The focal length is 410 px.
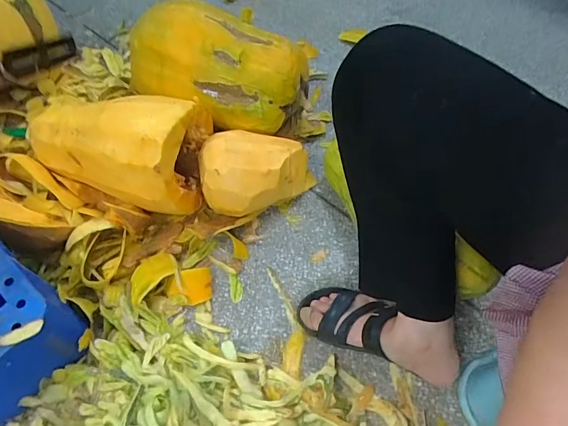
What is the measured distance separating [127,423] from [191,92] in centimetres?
48.5

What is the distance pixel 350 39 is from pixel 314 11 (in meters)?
0.09

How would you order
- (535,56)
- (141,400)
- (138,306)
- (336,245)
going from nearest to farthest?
1. (141,400)
2. (138,306)
3. (336,245)
4. (535,56)

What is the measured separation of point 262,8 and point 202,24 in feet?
1.06

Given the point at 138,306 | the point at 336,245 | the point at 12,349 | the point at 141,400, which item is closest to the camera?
the point at 12,349

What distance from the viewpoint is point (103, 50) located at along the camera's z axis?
2.914 ft

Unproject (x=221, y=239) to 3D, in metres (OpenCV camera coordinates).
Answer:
(-0.108, 0.046, 0.702)

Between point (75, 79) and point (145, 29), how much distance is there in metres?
0.25

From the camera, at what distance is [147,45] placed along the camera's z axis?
26.36 inches

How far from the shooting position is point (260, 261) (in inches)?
26.93

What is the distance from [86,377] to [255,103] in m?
0.48

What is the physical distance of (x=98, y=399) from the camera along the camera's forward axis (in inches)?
21.66

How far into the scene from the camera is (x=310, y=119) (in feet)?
2.66

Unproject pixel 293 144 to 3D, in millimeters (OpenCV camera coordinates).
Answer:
(16, -115, 681)

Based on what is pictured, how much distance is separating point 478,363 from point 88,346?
0.55m

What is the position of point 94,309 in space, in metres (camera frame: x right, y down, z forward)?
(-0.279, 0.142, 0.596)

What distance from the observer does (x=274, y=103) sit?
0.65 metres

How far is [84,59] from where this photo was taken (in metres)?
0.87

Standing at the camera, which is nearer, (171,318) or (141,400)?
(141,400)

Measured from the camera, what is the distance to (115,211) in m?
0.58

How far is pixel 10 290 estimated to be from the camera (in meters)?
0.51

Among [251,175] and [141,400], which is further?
[251,175]

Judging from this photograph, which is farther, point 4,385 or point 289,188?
point 289,188
